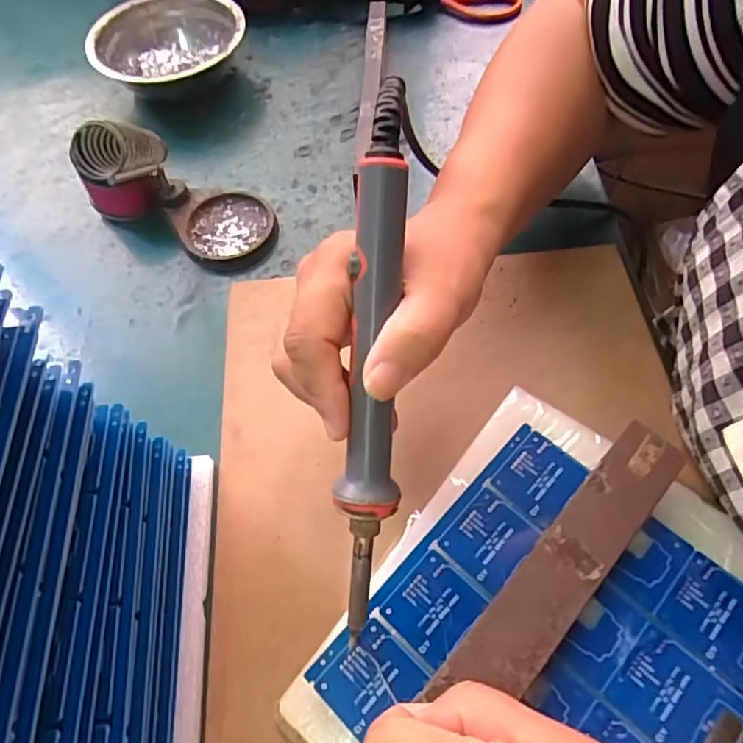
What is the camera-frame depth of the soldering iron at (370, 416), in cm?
21.7
